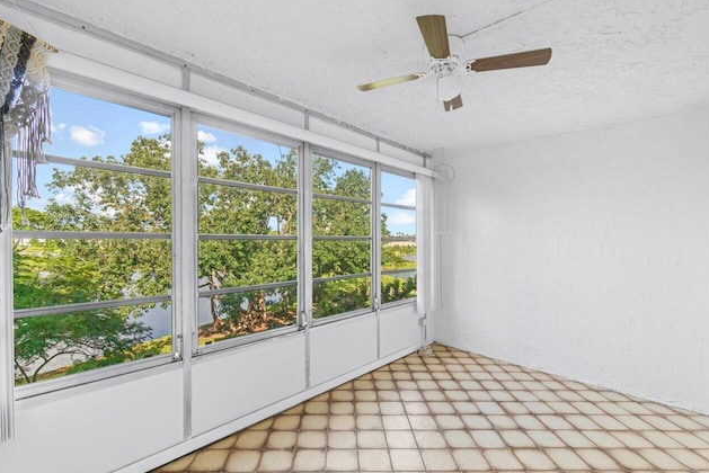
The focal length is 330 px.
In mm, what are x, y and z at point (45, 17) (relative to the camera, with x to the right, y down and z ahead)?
(-1665, -1182, 1774)

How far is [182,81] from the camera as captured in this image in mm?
2310

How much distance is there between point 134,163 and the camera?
2160 mm

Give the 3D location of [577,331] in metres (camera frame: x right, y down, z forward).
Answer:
(2.44, 1.04, 3.62)

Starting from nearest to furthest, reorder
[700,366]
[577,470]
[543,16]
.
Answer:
[543,16] → [577,470] → [700,366]

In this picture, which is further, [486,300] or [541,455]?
[486,300]

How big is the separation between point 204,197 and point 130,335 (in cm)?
104

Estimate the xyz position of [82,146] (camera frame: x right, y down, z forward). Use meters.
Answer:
(-1.62, -0.53, 1.96)

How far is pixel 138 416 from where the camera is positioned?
2058mm

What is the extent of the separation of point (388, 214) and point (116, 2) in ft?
10.4

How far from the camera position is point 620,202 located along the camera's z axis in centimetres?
335

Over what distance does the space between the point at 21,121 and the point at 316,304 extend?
245 centimetres

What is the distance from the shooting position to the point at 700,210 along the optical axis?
2.96 metres

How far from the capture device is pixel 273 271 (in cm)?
292

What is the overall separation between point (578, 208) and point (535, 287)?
3.29 ft

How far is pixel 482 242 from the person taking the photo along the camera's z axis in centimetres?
432

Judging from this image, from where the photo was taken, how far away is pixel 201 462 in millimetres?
2221

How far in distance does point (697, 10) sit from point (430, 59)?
136 cm

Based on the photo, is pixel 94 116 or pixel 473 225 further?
pixel 473 225

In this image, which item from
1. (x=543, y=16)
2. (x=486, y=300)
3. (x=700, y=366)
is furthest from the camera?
(x=486, y=300)

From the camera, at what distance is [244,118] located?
98.2 inches

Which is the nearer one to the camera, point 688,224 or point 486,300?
point 688,224

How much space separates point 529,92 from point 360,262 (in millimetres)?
2319
